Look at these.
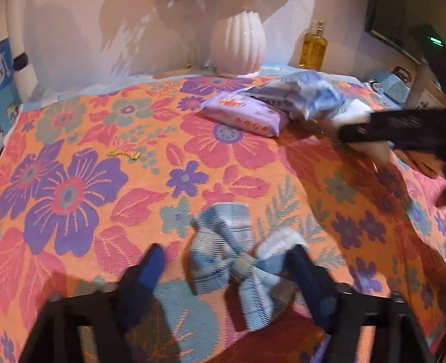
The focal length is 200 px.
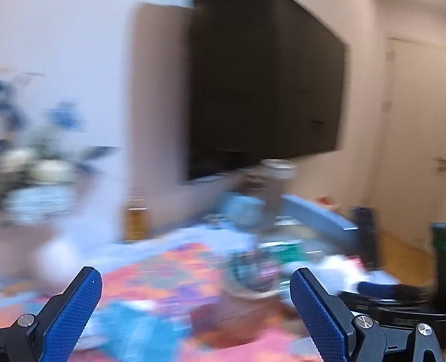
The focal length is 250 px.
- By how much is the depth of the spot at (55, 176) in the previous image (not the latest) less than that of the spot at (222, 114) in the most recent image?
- 386 mm
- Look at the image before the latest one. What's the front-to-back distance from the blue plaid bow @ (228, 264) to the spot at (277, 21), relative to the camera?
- Approximately 227 mm
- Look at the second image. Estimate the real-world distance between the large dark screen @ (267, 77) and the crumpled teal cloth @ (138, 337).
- Approximately 651 mm
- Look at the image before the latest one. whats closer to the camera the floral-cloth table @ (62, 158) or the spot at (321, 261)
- The spot at (321, 261)
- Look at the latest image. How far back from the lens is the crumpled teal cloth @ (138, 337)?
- Approximately 286 mm
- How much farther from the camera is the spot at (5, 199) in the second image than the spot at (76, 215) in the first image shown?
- 156 mm
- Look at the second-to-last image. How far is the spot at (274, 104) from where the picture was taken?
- Approximately 201 mm
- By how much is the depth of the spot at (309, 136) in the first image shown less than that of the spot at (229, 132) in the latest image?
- 367 mm
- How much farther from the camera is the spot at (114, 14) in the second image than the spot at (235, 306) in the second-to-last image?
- 276 mm
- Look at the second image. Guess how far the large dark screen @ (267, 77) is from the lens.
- Approximately 616 mm
